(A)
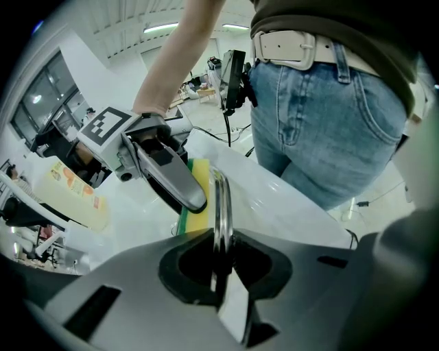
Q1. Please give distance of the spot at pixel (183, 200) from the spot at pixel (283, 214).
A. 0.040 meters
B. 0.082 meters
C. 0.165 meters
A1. C.

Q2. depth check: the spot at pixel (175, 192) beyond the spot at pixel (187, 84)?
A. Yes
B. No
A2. B.

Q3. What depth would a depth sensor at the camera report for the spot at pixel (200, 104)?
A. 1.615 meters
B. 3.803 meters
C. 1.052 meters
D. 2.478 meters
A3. D.

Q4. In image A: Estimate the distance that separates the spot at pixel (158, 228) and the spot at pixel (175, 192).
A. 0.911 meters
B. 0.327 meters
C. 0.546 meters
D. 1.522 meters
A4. B.

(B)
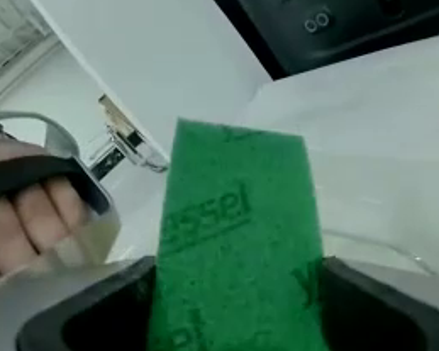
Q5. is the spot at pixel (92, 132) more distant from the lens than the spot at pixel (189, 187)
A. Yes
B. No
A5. A.

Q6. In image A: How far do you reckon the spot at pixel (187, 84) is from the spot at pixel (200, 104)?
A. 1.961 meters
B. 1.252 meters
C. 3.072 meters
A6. B.

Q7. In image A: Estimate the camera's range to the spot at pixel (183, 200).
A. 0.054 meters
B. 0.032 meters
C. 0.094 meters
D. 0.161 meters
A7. C.

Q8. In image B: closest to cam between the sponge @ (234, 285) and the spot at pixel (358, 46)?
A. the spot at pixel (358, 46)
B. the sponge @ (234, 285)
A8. B.

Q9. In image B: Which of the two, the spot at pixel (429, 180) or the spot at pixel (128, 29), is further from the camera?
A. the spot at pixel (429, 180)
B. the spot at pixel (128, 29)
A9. B.

